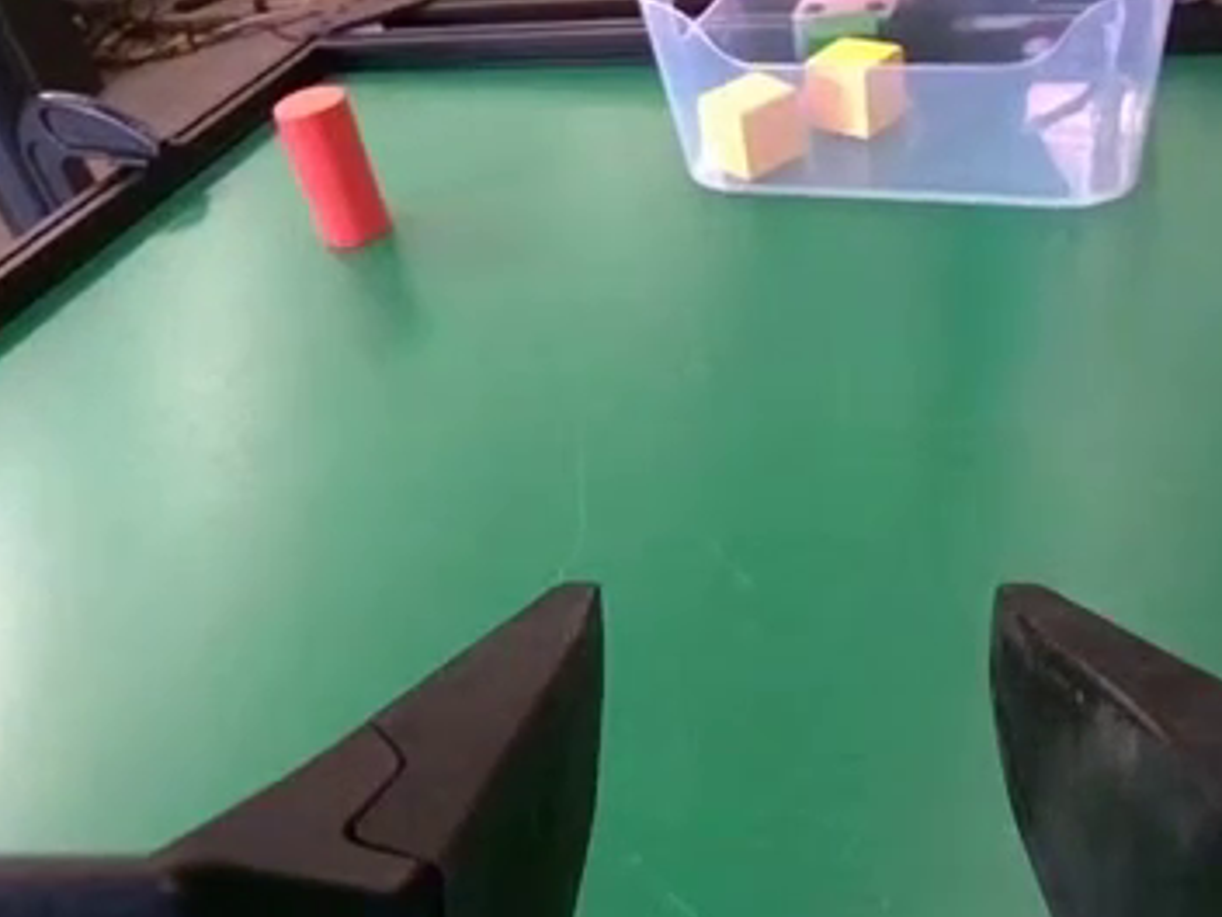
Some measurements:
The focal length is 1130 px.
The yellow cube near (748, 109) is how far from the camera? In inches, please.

The depth is 17.0 in.

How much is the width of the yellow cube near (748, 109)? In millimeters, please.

That'd be about 41 mm.

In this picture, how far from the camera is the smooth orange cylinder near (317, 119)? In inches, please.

17.5 in.

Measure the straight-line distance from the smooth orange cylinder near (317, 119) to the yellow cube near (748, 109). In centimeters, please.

Estimated: 17.0 cm.

